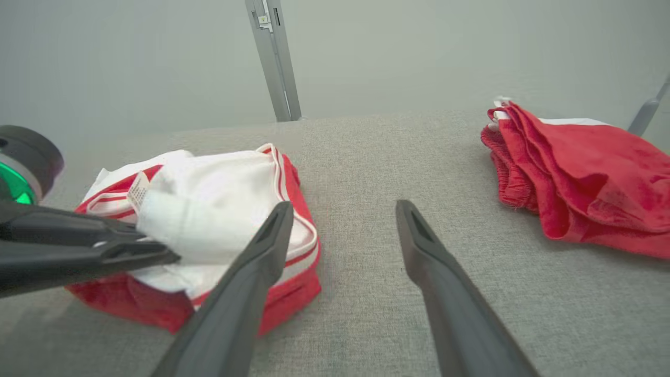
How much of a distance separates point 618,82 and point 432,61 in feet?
1.634

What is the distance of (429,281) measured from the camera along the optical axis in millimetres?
76

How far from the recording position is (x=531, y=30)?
582 mm

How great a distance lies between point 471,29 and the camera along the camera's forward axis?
23.20 inches

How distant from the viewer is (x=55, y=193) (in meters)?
0.305

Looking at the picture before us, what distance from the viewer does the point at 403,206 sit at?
101 mm

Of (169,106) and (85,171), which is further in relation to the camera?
(169,106)

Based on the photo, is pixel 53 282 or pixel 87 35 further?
pixel 87 35

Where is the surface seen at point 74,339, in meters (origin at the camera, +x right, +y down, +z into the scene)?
(-0.177, 0.103, 0.165)

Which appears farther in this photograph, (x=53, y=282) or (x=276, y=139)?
(x=276, y=139)

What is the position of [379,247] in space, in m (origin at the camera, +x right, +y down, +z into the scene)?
(0.034, 0.045, 0.197)

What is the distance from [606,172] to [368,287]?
16.6 cm

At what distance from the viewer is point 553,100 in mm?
672

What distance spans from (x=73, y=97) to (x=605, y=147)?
3.764ft

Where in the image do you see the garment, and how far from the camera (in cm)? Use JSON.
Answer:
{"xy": [209, 209], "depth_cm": 14.3}

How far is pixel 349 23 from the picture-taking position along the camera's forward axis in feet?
1.950

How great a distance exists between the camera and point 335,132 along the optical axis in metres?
0.357

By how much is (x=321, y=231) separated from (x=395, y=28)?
581mm
